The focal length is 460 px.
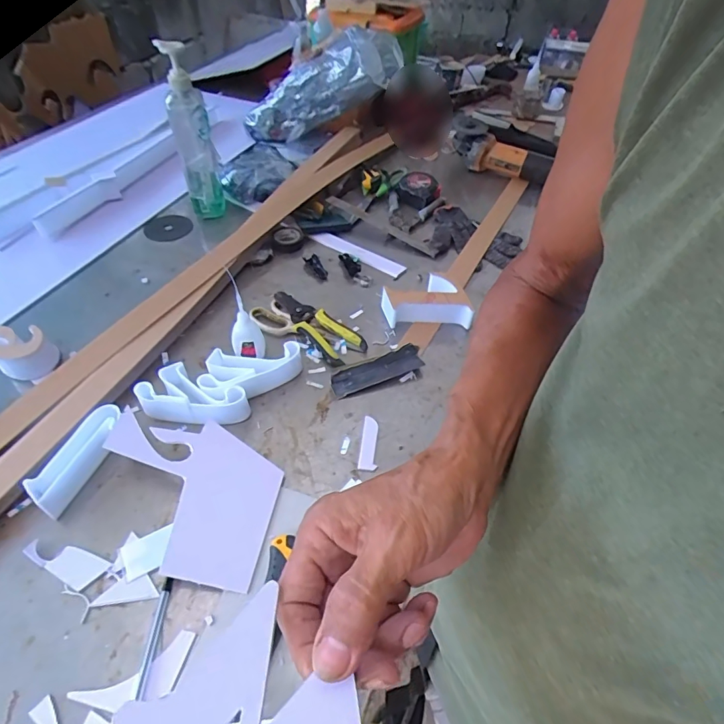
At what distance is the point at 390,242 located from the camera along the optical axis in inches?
35.07

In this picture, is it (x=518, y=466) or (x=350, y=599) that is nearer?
(x=350, y=599)

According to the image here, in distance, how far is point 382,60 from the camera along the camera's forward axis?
1.081 meters

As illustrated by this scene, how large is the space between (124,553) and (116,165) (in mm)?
779

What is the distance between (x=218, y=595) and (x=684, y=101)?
1.670 ft

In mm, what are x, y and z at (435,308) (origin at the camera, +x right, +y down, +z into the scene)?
(113, -82, 709)

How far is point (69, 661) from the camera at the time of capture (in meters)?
0.415

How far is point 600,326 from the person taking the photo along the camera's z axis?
0.235 m

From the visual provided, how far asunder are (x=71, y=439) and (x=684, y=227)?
1.940 feet

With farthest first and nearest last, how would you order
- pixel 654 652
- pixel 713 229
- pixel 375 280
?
pixel 375 280
pixel 654 652
pixel 713 229

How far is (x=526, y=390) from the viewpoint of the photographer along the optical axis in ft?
1.032

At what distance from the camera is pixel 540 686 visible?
24.5cm

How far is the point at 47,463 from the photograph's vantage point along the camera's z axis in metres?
0.508

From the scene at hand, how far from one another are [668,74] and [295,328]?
56.5 centimetres

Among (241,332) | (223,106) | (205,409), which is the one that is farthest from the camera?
(223,106)

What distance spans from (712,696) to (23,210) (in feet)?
3.652

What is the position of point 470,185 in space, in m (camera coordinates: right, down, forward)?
(0.248, -0.404, 1.052)

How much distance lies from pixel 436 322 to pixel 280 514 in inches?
14.87

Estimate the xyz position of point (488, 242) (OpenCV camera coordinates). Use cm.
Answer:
(24.5, -23.1, 88.8)

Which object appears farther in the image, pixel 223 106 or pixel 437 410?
pixel 223 106

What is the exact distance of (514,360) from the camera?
0.331m

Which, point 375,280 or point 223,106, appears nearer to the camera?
point 375,280

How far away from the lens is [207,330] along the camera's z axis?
0.713 m
